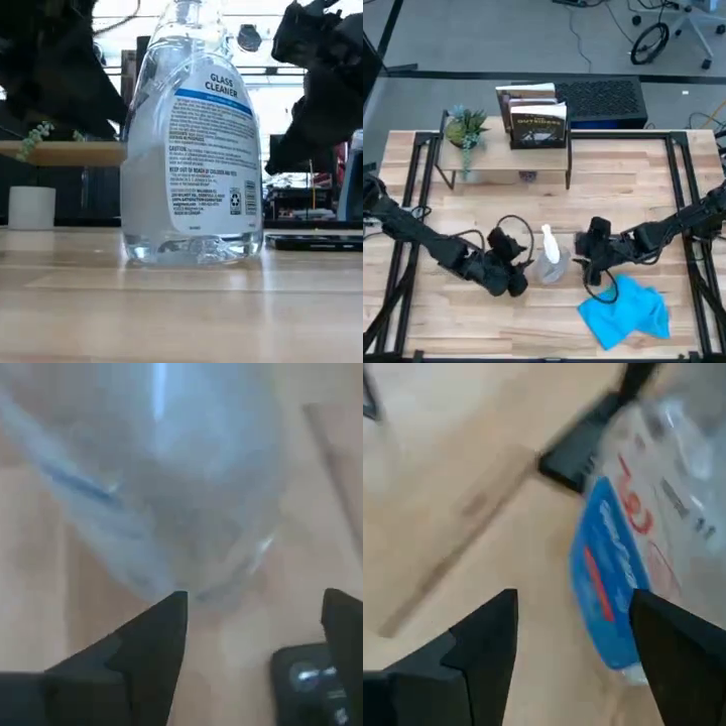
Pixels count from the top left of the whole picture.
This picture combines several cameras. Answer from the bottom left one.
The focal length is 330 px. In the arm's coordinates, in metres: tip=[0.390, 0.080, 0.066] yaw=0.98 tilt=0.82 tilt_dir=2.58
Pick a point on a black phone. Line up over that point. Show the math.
Black phone: at (313, 681)
Where the gripper would land: (245, 641)
Error right in the image ≈ 0.032 m
Error up in the image ≈ -0.021 m
Image right, in the arm's axes = (cos(yaw), sin(yaw)) = (cos(0.98), sin(0.98)) = (0.557, 0.830)
Image up, in the arm's axes = (-sin(yaw), cos(yaw)) = (-0.830, 0.557)
Move = error right · image right + error up · image up = 0.032 · (0.557, 0.830) + (-0.021) · (-0.830, 0.557) = (0.035, 0.015) m
Target = tip + move = (0.390, 0.080) + (0.035, 0.015) = (0.425, 0.095) m
Length of the move = √(0.035² + 0.015²) = 0.038 m
Lined up already (within 0.02 m)? 0.038 ≥ 0.02, so no
